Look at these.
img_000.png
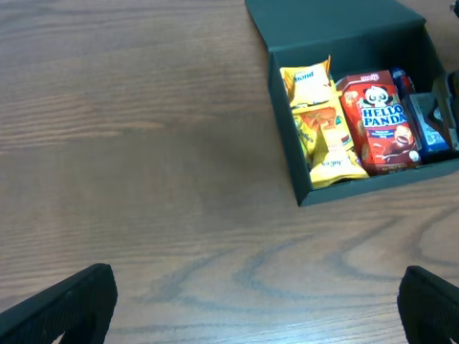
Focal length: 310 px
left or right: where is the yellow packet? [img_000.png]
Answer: right
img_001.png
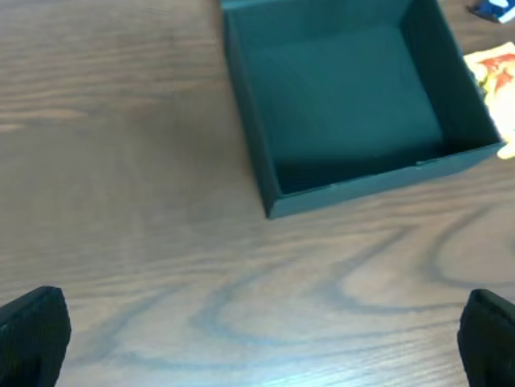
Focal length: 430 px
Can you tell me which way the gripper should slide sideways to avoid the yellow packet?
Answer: left
